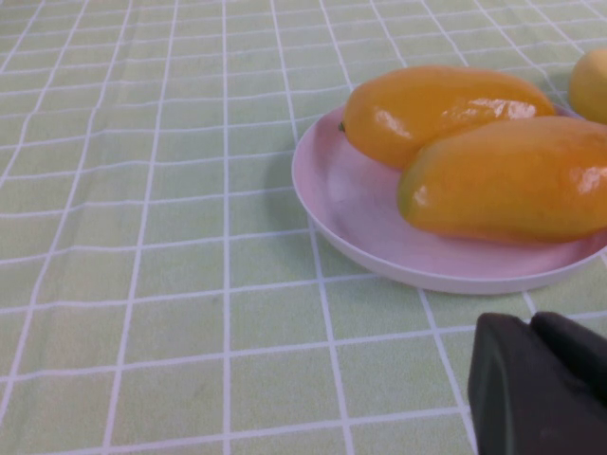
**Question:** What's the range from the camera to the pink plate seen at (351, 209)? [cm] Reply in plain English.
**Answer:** 33 cm.

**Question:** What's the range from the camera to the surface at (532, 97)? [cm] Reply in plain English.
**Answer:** 32 cm.

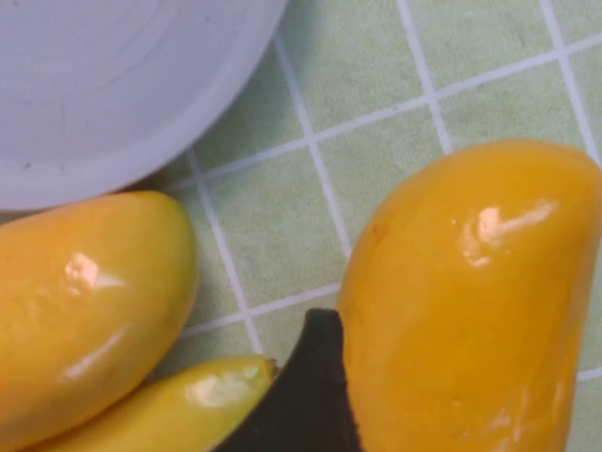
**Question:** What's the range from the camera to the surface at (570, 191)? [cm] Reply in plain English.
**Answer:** 14 cm.

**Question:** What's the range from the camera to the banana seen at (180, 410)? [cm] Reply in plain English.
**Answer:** 17 cm.

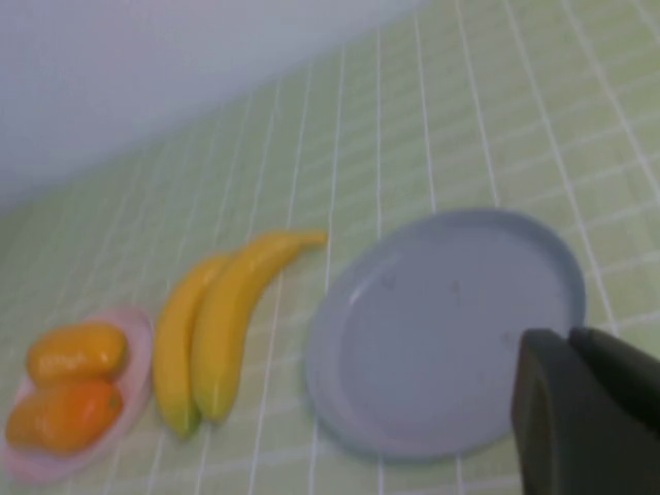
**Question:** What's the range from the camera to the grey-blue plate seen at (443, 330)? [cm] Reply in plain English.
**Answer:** 41 cm.

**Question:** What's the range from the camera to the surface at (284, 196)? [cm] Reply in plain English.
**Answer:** 64 cm.

